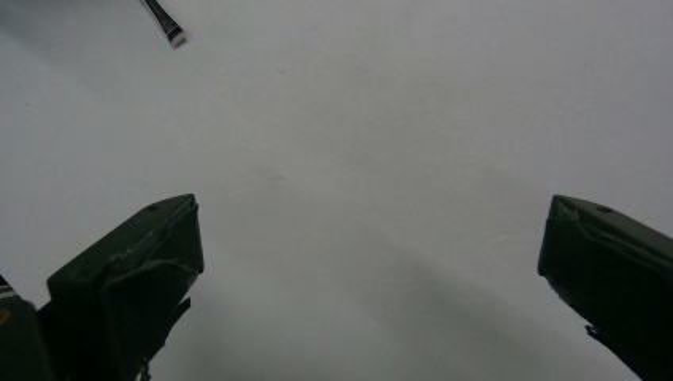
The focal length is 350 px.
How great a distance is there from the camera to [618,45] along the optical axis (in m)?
0.172

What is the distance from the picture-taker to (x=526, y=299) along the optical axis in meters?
0.130

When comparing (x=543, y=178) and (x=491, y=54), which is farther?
(x=491, y=54)

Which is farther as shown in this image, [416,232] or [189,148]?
[189,148]

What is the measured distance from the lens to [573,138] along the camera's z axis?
15.4 centimetres

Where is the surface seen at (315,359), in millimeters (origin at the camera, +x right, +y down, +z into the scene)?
(-8, 64, 129)

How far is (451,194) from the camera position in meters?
0.150

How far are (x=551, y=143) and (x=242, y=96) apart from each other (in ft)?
0.499

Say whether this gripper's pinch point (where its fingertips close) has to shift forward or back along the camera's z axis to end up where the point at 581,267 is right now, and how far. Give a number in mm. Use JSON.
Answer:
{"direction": "back", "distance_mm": 40}

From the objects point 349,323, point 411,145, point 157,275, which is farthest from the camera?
point 411,145

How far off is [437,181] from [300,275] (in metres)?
0.071

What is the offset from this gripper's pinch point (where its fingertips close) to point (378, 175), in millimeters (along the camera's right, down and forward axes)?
(11, -13, 44)

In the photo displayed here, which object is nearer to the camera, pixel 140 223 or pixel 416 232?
pixel 140 223

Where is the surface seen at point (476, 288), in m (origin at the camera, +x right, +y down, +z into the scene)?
(0.055, 0.038, 0.133)

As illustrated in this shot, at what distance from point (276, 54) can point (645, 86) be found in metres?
0.183

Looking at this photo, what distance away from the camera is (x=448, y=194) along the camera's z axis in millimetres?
150

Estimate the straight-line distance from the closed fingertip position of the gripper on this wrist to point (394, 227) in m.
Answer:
0.038

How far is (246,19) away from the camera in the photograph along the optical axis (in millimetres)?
205

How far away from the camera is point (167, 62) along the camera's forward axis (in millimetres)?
198

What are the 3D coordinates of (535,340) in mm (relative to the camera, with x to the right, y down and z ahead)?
(73, 55, 124)

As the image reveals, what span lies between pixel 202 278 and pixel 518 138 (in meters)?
0.153

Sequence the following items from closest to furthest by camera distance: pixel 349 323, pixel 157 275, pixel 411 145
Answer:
1. pixel 157 275
2. pixel 349 323
3. pixel 411 145

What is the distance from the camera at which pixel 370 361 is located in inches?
4.99

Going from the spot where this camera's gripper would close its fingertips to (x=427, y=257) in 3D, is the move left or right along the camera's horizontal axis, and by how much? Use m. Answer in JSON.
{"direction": "right", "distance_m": 0.028}

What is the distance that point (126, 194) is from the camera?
165 mm

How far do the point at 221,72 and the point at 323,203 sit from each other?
0.099 m
